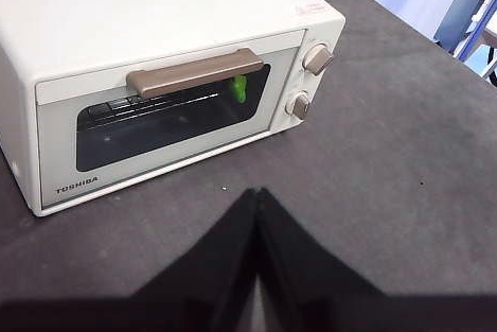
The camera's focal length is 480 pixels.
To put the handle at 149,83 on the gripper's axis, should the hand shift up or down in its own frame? down
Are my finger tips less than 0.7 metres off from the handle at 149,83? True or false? true
